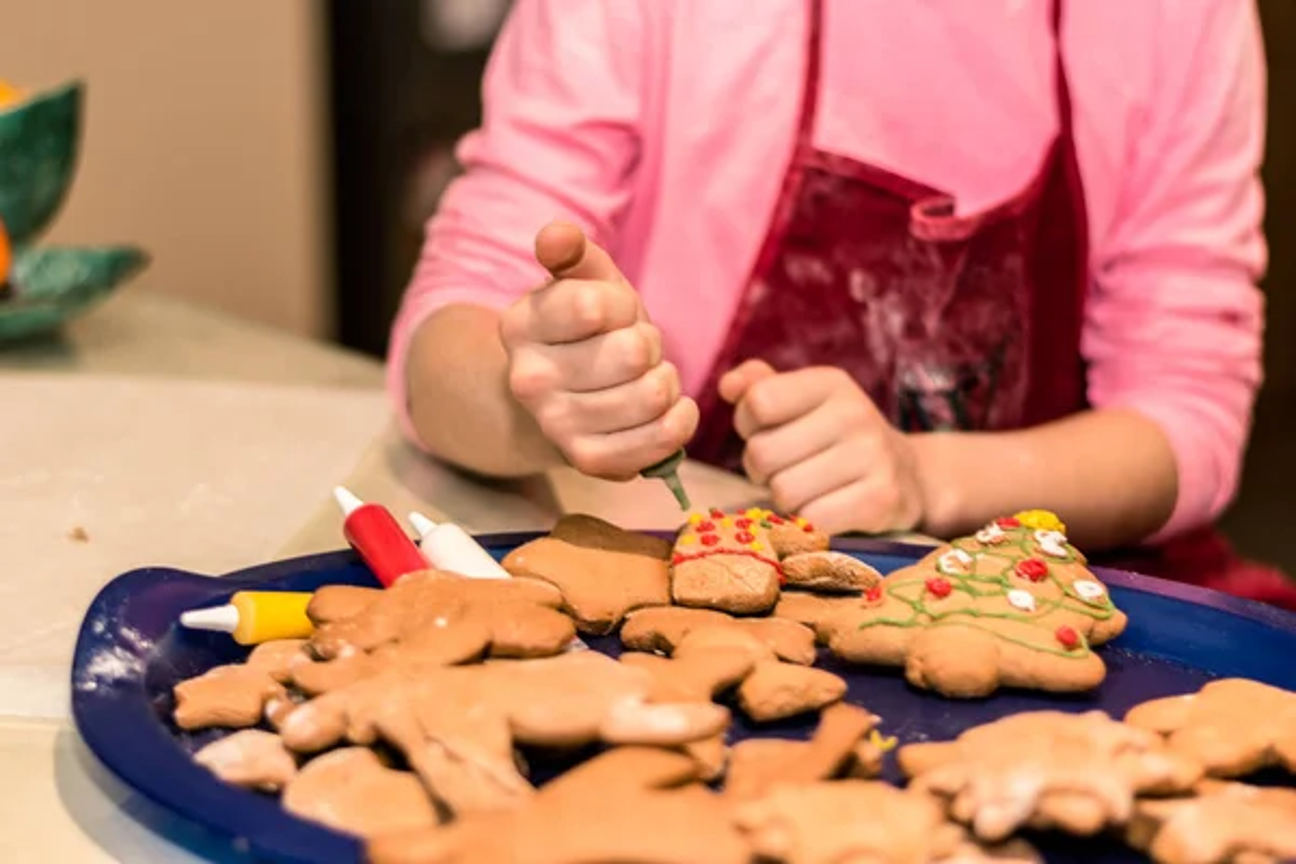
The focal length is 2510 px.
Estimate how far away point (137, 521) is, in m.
0.911
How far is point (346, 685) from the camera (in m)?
0.690
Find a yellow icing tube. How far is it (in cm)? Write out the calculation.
Position in the image: (255, 616)
Edges: (180, 621), (305, 614)
Size in pixels = sqrt((305 - 180)**2 + (621 - 614)**2) = 125 px
Physical size ~ 3.7 cm
Depth = focal length * physical size / size in pixels = 2510 * 3.7 / 125 = 74.3 cm
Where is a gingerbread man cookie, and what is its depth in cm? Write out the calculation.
Position in the image: (1046, 772)
Edges: (906, 774), (1199, 767)
Size in pixels = sqrt((1199 - 906)**2 + (774 - 767)**2) = 293 px
Physical size ~ 7.6 cm
Depth = focal length * physical size / size in pixels = 2510 * 7.6 / 293 = 65.1 cm
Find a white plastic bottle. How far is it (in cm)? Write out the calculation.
Position in the image: (454, 549)
Edges: (411, 523), (508, 577)
Size in pixels = sqrt((508 - 411)**2 + (577 - 523)**2) = 111 px
Physical size ~ 3.5 cm
Depth = focal length * physical size / size in pixels = 2510 * 3.5 / 111 = 79.1 cm
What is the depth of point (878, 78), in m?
1.002
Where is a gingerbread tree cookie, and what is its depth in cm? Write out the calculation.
Position in the image: (986, 614)
Edges: (819, 631), (1111, 603)
Size in pixels = sqrt((1111 - 819)**2 + (631 - 603)**2) = 293 px
Physical size ~ 8.7 cm
Depth = focal length * physical size / size in pixels = 2510 * 8.7 / 293 = 74.5 cm
